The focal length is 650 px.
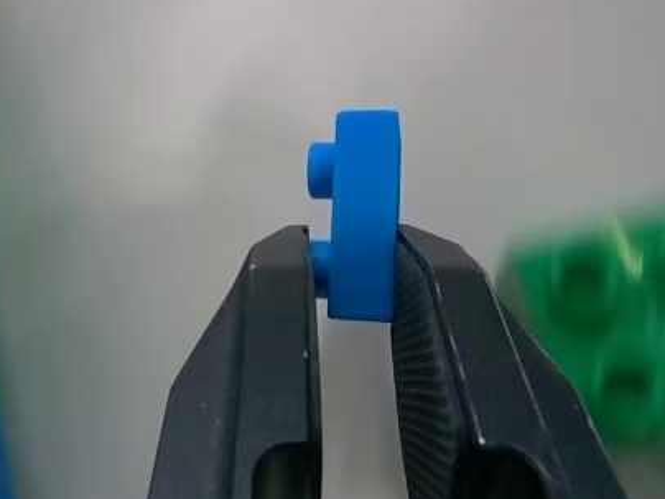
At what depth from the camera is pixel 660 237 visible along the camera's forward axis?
0.332 feet

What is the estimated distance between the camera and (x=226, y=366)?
6.9cm

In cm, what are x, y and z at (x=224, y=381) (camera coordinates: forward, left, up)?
(6.7, 1.1, -1.3)

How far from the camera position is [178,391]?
0.220ft

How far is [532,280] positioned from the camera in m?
0.104

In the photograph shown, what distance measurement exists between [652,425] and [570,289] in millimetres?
22

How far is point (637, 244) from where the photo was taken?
4.00 inches

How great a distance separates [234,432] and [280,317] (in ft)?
0.046

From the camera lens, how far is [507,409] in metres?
0.064

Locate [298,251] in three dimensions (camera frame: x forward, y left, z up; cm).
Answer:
(8.4, 0.4, 0.0)

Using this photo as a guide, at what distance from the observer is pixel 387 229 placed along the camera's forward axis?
0.090 meters

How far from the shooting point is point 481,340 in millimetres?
70

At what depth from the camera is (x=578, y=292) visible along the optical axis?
102 mm

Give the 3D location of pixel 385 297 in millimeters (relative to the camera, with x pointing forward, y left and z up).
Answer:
(89, -7, -6)

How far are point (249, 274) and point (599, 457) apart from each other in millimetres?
41
